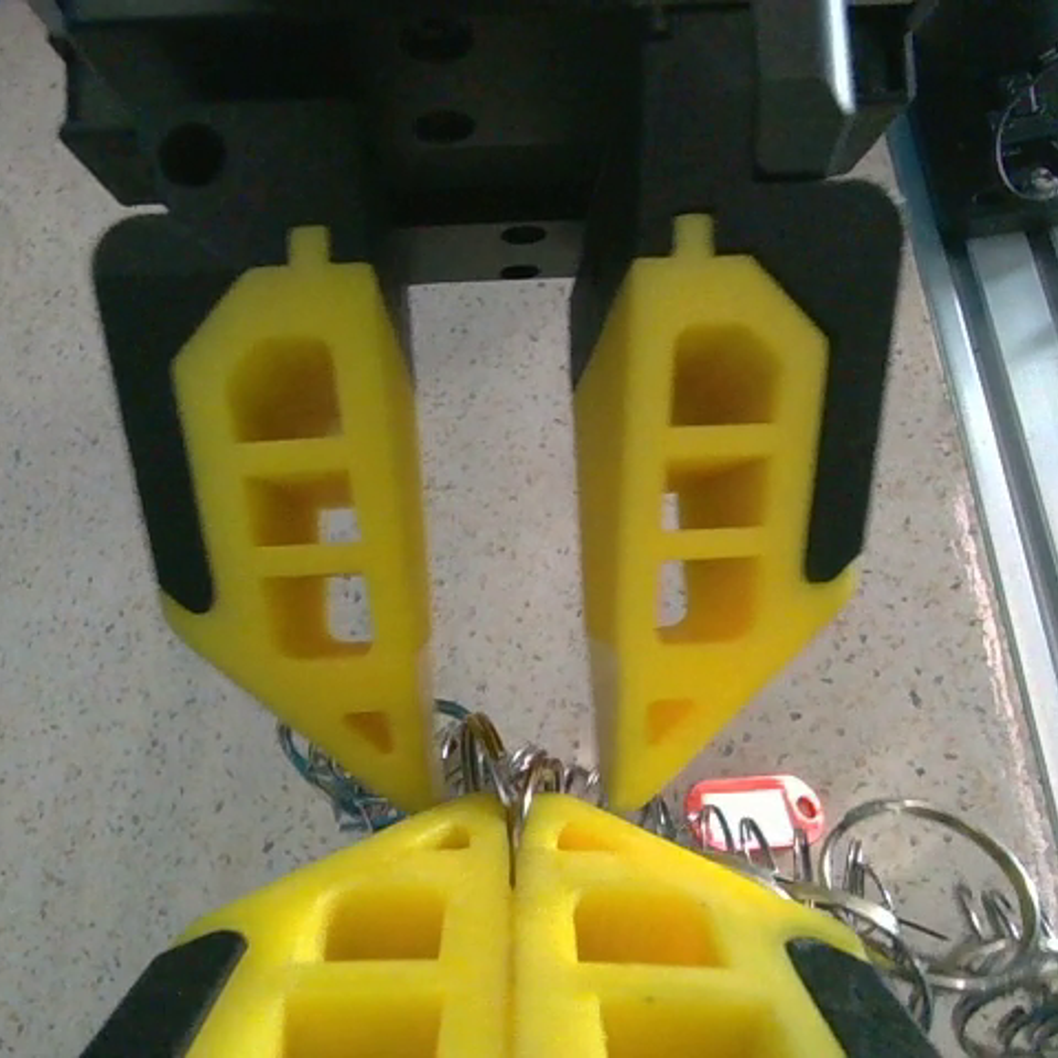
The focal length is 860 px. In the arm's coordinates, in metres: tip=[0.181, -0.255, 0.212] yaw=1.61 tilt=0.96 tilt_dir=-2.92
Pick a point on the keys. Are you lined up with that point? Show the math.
Keys: at (944, 935)
Going straight down, the gripper lands at: (674, 916)
Offset right in the image ≈ 0.077 m
Offset up in the image ≈ -0.005 m
Image right, in the arm's axes = (cos(yaw), sin(yaw)) = (cos(1.61), sin(1.61)) = (-0.039, 0.999)
Image up, in the arm's axes = (-sin(yaw), cos(yaw)) = (-0.999, -0.039)
Move = offset right × image right + offset up × image up = 0.077 × (-0.039, 0.999) + (-0.005) × (-0.999, -0.039) = (0.002, 0.077) m
New position = tip + move = (0.181, -0.255) + (0.002, 0.077) = (0.183, -0.178) m
Distance to move = √(0.002² + 0.077²) = 0.077 m
Lined up (within 0.02 m)? 0.077 ≥ 0.02, so no
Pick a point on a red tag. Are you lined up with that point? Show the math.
Red tag: at (750, 803)
Going straight down, the gripper lands at: (674, 916)
Offset right in the image ≈ 0.026 m
Offset up in the image ≈ 0.033 m
Image right, in the arm's axes = (cos(yaw), sin(yaw)) = (cos(1.61), sin(1.61)) = (-0.039, 0.999)
Image up, in the arm's axes = (-sin(yaw), cos(yaw)) = (-0.999, -0.039)
Move = offset right × image right + offset up × image up = 0.026 × (-0.039, 0.999) + 0.033 × (-0.999, -0.039) = (-0.034, 0.025) m
New position = tip + move = (0.181, -0.255) + (-0.034, 0.025) = (0.147, -0.230) m
Distance to move = √((-0.034)² + 0.025²) = 0.042 m
Lined up (within 0.02 m)? 0.042 ≥ 0.02, so no
